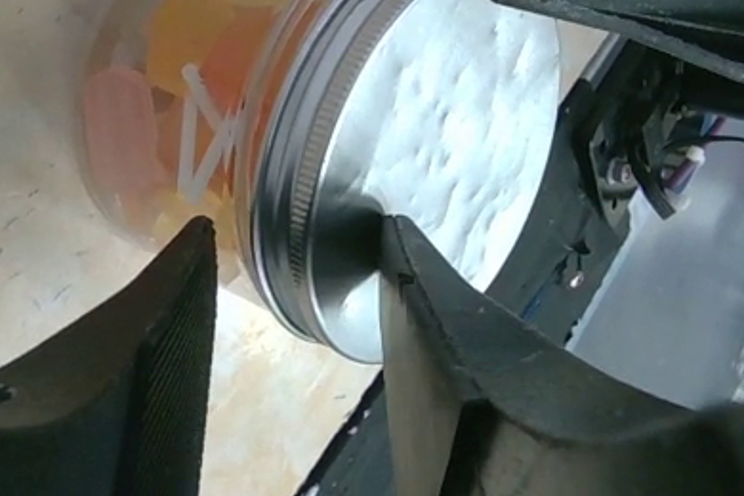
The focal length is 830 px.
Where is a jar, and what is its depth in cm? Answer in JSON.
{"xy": [321, 92], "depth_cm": 13.2}
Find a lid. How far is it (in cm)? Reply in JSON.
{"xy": [411, 130], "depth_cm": 14.4}
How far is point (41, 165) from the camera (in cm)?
17.2
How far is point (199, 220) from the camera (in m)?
0.142
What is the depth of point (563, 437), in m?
0.051
